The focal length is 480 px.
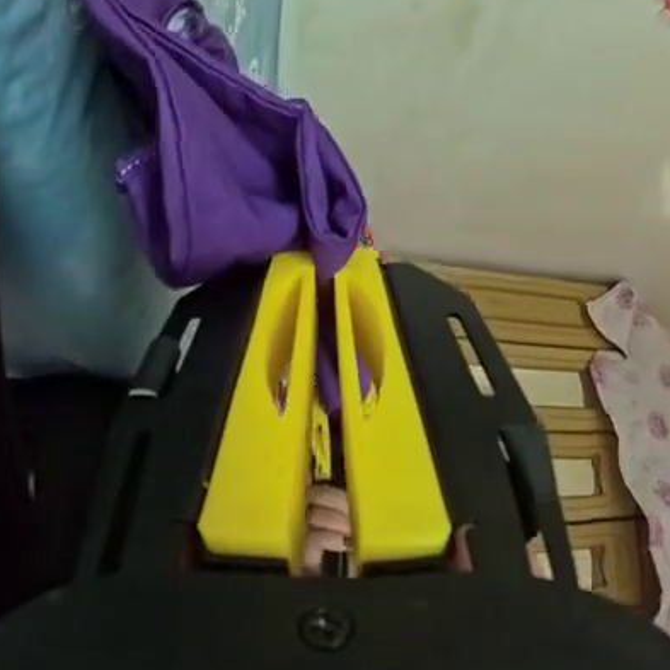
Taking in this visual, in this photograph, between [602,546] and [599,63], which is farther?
[602,546]

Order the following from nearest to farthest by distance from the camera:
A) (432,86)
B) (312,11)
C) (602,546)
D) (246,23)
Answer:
(246,23), (312,11), (432,86), (602,546)

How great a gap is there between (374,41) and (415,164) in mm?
683

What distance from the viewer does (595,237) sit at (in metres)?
2.503

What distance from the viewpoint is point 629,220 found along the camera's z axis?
91.76 inches

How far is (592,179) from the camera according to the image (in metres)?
2.077

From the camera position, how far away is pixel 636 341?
266.7 cm

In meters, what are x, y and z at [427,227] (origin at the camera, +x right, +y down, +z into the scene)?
(0.509, -0.582, 2.554)

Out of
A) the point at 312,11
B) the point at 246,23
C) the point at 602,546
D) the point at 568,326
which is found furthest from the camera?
the point at 568,326

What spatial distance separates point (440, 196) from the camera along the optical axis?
230.6 cm

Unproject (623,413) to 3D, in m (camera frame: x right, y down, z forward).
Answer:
(1.636, 0.489, 2.459)

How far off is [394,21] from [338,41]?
224 mm

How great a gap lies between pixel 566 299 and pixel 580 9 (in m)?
1.823

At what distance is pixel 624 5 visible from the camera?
1.238 meters

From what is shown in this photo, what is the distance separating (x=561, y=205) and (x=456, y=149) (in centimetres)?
72.4

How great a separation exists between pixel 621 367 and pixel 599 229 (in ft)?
2.737

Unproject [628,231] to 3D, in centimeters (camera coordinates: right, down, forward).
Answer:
(169.5, -54.9, 241.7)

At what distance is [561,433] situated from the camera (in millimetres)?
2454

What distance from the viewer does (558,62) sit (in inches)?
59.59

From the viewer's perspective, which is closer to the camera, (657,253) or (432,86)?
(432,86)

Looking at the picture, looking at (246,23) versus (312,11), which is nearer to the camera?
(246,23)

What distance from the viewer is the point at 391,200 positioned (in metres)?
2.354

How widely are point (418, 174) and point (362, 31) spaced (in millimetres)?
809
